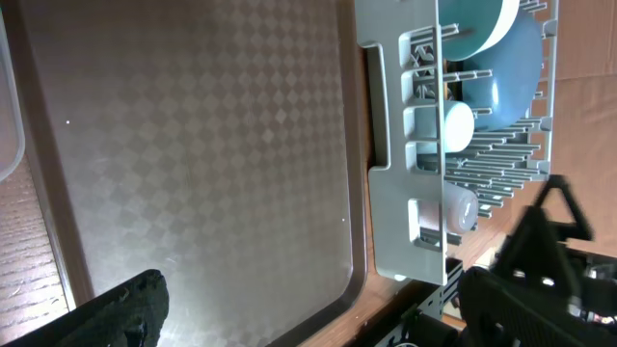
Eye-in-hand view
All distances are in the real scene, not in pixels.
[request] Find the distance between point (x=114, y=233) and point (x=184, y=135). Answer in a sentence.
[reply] The distance of point (x=114, y=233) from point (x=184, y=135) is about 8.9 centimetres.
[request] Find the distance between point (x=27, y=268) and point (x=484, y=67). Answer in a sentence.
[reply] The distance of point (x=27, y=268) from point (x=484, y=67) is about 53.0 centimetres.
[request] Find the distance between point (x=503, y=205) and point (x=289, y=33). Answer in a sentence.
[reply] The distance of point (x=503, y=205) from point (x=289, y=33) is about 75.5 centimetres.
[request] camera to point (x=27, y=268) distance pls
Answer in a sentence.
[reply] The depth at point (x=27, y=268) is 19.5 centimetres.
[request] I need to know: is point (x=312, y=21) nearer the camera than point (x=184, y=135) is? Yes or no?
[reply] No.
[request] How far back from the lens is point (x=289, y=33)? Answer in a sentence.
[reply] From the viewpoint of this photo, point (x=289, y=33) is 31.0 centimetres away.
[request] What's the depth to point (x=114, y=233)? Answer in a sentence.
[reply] Point (x=114, y=233) appears at a camera distance of 22.5 centimetres.
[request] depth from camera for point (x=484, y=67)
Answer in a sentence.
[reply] Measured from the camera, point (x=484, y=67) is 43.7 centimetres away.
